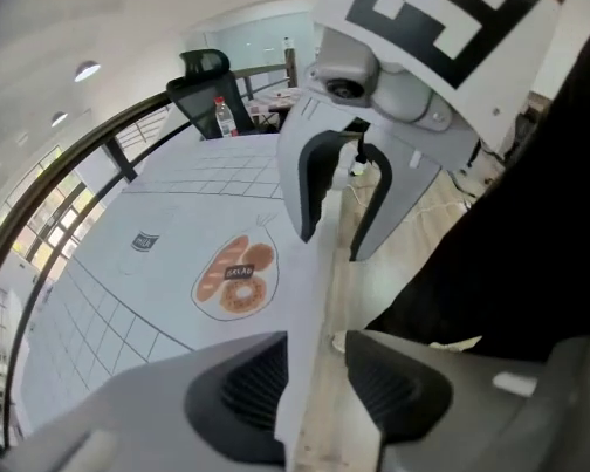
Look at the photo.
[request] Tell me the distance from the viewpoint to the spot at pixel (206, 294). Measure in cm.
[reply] 24.3 centimeters
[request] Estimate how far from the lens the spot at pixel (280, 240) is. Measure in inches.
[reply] 11.4 inches
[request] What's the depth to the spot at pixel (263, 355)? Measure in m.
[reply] 0.055 meters
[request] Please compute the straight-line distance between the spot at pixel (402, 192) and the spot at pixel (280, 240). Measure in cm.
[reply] 20.9 centimeters
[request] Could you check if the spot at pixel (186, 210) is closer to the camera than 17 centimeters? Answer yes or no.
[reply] no
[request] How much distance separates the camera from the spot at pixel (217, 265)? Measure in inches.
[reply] 10.8 inches
